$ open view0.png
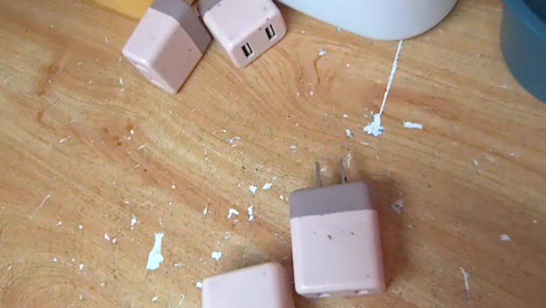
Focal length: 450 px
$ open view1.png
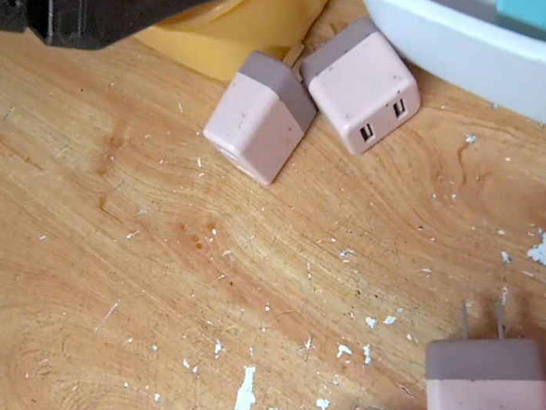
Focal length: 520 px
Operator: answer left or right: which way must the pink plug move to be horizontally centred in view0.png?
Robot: Right.
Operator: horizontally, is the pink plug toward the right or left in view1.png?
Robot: Right.
